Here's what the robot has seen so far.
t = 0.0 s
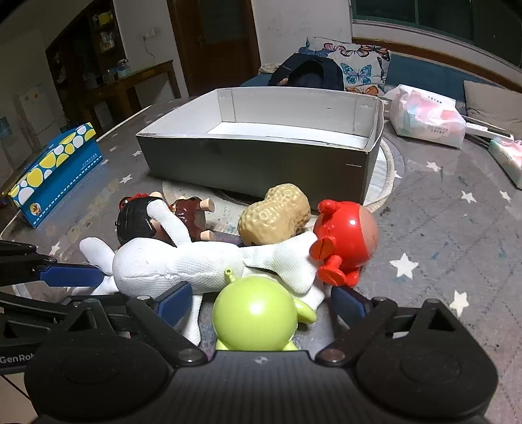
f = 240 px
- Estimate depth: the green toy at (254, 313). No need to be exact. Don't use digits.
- Eleven centimetres
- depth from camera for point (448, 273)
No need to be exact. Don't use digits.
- Fifteen centimetres
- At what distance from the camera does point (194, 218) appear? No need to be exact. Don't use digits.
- Nineteen centimetres
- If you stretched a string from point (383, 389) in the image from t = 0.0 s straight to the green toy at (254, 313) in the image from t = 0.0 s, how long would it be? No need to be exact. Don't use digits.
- Eight centimetres
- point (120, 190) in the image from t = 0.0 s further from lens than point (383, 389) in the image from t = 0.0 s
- Yep
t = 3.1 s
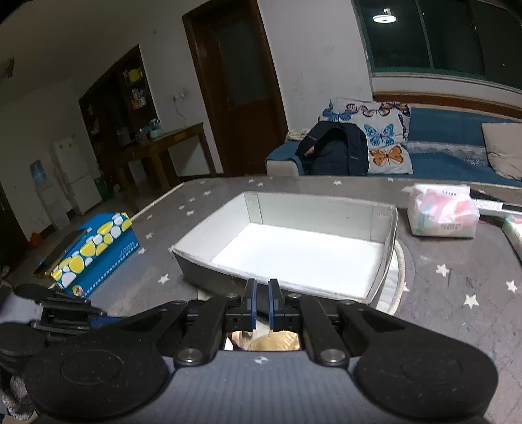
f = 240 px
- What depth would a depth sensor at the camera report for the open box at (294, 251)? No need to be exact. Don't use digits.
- Thirty-six centimetres
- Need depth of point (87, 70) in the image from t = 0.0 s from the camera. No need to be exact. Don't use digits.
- Two hundred sixty centimetres
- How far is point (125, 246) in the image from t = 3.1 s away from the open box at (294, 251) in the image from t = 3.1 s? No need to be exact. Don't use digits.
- Thirty-five centimetres
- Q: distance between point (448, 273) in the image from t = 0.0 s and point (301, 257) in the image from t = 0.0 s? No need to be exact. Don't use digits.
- Thirteen centimetres
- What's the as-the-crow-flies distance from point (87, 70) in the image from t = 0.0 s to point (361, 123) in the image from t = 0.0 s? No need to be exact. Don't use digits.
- Four hundred fifty-three centimetres
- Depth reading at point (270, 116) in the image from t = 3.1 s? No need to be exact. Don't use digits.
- Two hundred twenty-eight centimetres
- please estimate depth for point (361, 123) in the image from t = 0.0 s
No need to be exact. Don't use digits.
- Thirty centimetres
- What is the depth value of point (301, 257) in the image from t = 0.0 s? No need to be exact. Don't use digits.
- Fifteen centimetres
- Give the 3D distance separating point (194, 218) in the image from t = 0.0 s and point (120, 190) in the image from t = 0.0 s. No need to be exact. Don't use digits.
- Nineteen centimetres
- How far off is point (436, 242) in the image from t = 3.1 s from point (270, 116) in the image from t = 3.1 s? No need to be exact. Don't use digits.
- Two hundred twenty-nine centimetres
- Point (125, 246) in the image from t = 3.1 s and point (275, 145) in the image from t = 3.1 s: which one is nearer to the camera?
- Point (125, 246) in the image from t = 3.1 s
